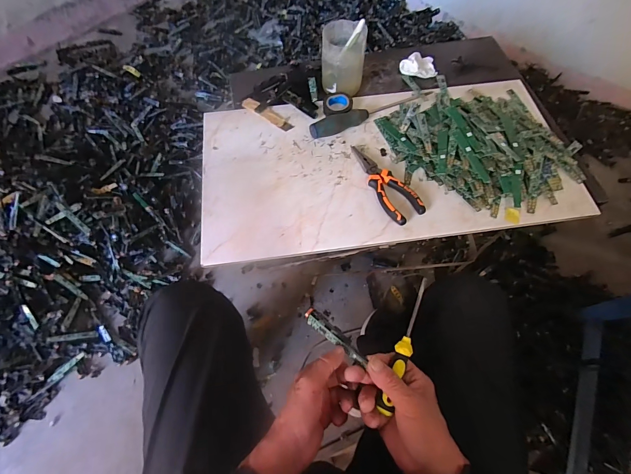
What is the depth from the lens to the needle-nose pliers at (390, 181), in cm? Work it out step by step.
Opposite edges: (352, 146), (420, 215)
Physical size parallel to the image plane ≈ 15.6 cm
Apparent size = sqrt((420 - 352)^2 + (215 - 146)^2) = 97 px
Focal length ≈ 320 px
Distance = focal length * physical size / apparent size = 320 * 15.6 / 97 = 51.5 cm
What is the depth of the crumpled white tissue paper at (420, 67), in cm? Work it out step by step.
Opposite edges: (398, 65), (437, 73)
Physical size parallel to the image plane ≈ 7.8 cm
Apparent size = sqrt((437 - 398)^2 + (73 - 65)^2) = 40 px
Distance = focal length * physical size / apparent size = 320 * 7.8 / 40 = 62.4 cm
